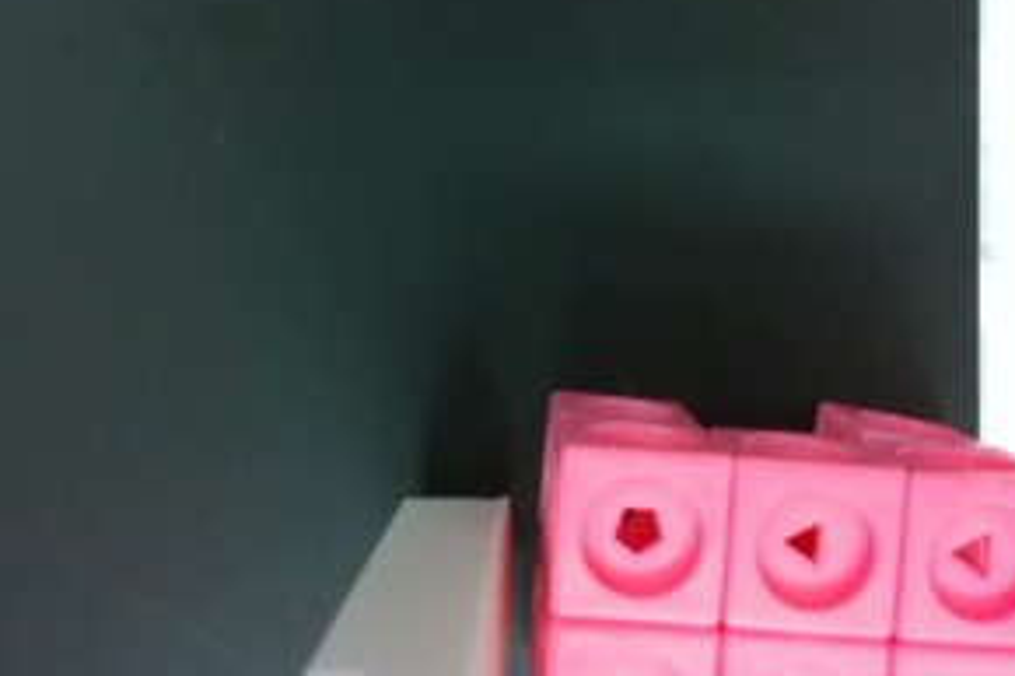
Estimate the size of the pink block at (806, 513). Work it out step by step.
True span ≈ 2.4 cm
Endpoints: (797, 633), (812, 437)
Span in the image = √((812 - 797)² + (633 - 437)²) = 197 px
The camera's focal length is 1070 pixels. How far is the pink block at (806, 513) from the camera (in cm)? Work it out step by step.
Depth = focal length × true span / span in the image = 1070 × 2.4 / 197 = 13.0 cm
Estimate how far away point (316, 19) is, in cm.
15.5
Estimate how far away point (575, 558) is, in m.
0.12
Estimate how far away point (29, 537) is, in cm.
15.5
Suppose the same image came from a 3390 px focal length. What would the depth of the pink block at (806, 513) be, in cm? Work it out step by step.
Depth = focal length × true span / span in the image = 3390 × 2.4 / 197 = 41.3 cm
